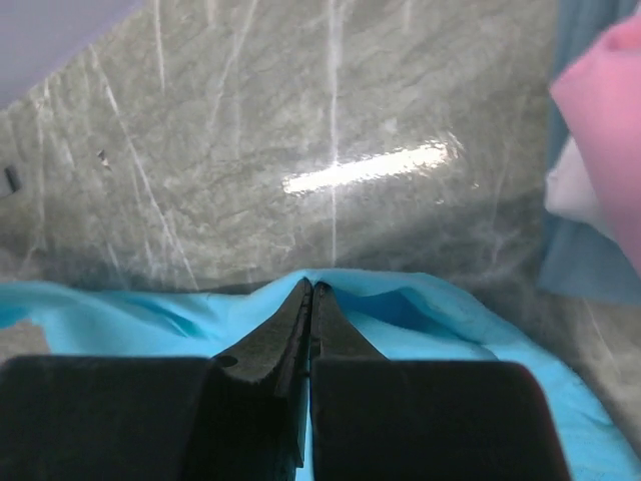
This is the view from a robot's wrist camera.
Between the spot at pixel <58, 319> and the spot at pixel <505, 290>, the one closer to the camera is the spot at pixel <505, 290>.
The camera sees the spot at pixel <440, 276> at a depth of 22.3 centimetres.
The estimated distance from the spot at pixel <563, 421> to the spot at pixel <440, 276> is 9.6 centimetres.
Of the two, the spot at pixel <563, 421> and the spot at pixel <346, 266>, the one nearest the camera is the spot at pixel <563, 421>.
